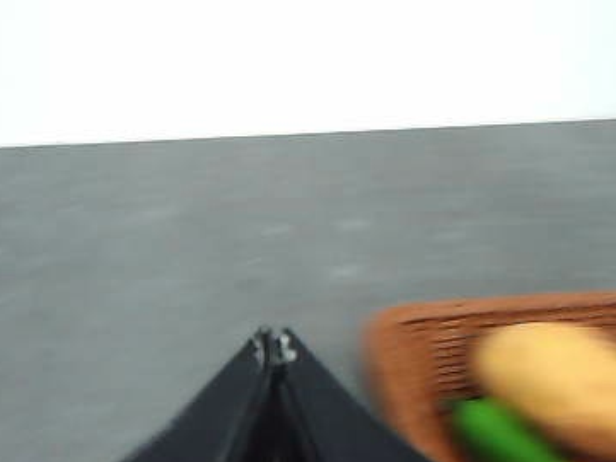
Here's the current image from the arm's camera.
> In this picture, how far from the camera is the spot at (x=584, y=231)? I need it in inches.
25.2
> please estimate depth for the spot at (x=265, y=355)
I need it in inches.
4.7
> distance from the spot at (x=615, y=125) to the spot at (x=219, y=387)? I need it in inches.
31.4
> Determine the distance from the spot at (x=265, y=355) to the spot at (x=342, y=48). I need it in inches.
26.8
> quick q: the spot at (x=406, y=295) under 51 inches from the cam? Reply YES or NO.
YES
